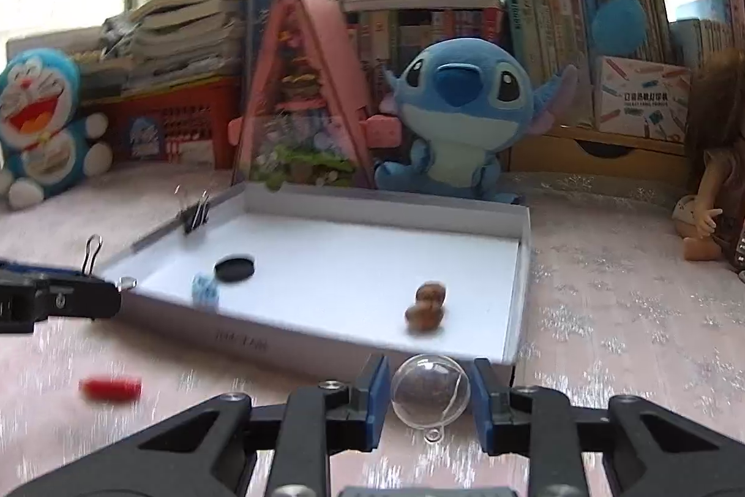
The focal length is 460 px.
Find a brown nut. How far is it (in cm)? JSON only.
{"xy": [425, 315], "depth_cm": 28.7}
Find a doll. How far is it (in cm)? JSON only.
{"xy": [741, 85], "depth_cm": 36.8}
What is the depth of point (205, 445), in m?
0.07
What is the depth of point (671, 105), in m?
0.50
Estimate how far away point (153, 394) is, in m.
0.22
